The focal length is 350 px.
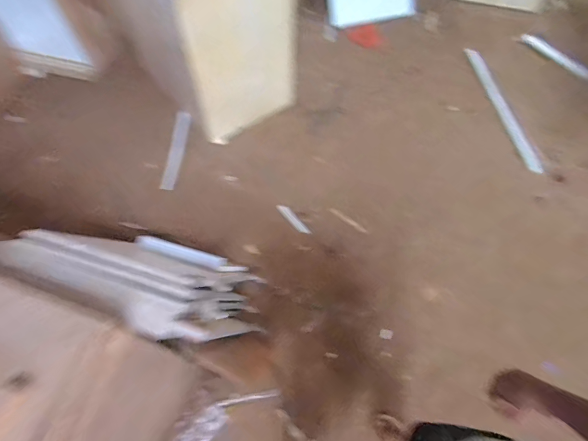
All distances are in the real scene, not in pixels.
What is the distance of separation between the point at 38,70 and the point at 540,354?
3.183m

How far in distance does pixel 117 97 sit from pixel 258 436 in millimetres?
2138

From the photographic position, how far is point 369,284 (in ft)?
5.631

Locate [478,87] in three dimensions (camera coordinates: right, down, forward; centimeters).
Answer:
(117.5, -84.8, 225.6)

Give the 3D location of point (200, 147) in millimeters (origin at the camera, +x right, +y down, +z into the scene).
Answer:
(-541, -422, 2045)

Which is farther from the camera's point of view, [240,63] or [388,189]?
[388,189]

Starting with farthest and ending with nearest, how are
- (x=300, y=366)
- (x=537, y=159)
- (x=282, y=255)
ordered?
1. (x=537, y=159)
2. (x=282, y=255)
3. (x=300, y=366)

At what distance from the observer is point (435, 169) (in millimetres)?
1979

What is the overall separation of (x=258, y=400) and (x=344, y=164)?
1.380m

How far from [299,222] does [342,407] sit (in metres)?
0.859

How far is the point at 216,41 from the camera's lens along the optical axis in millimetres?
1673

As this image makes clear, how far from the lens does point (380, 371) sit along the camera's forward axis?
1.532 meters

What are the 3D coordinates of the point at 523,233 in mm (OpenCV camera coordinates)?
(1171, 65, 1811)

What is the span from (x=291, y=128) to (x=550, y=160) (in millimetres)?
1443

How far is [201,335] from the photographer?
78.6 centimetres

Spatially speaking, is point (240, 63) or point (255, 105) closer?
point (240, 63)

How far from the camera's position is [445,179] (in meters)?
1.951

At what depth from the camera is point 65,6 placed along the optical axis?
220.2cm

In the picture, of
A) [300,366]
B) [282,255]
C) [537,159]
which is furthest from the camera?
[537,159]

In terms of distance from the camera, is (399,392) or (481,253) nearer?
(399,392)

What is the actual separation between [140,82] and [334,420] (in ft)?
7.365

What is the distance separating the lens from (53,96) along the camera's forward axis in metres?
2.159

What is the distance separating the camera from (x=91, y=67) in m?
2.205
